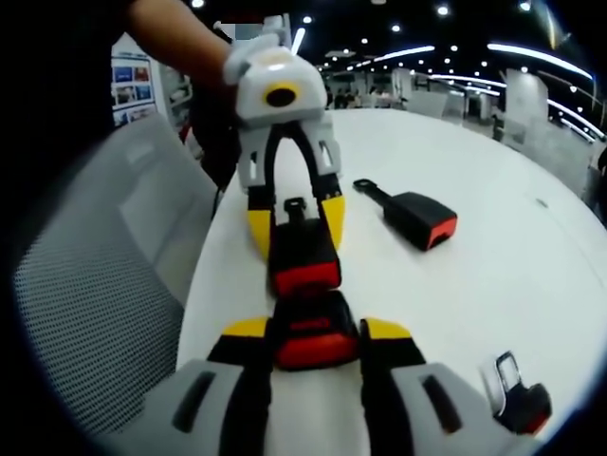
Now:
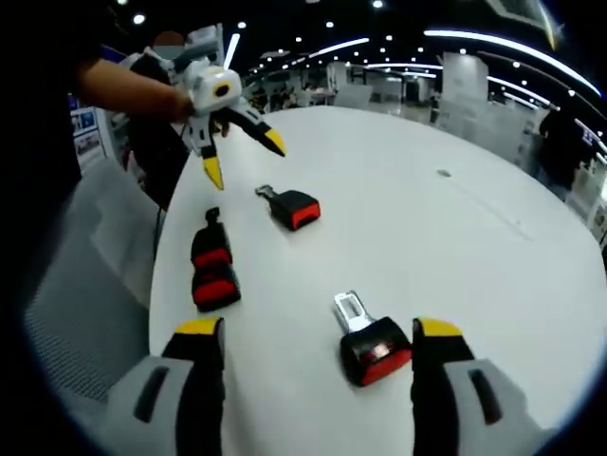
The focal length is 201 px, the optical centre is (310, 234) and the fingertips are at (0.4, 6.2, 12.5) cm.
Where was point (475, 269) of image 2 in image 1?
out of view
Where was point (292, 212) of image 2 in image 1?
[431, 226]
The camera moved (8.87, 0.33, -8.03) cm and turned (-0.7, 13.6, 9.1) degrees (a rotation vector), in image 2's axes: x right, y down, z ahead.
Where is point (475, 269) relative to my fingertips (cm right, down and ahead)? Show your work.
Match in image 1: out of view, so can't triangulate
Depth by eye ≈ 19.2 cm
Right of the camera ≈ 21.4 cm
Down from the camera ≈ 4.5 cm
From the fingertips = (right, down, depth) - fingertips = (21.4, 4.5, 19.2) - (0.4, 6.2, 12.5) = (21.0, -1.7, 6.7) cm
Between the fingers? no
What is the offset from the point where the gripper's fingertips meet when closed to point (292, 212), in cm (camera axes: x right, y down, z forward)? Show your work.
Match in image 1: (431, 226)
Lens distortion: too large to triangulate
Depth by eye ≈ 25.7 cm
Right of the camera = (x - centre x) × depth / focal length = (292 - 310) × 25.7 / 201 = -2.3 cm
Down from the camera = (y - centre y) × depth / focal length = (212 - 234) × 25.7 / 201 = -2.8 cm
From the fingertips = (right, down, depth) - fingertips = (-2.3, -2.8, 25.7) - (0.4, 6.2, 12.5) = (-2.7, -9.0, 13.2) cm
Between the fingers? no
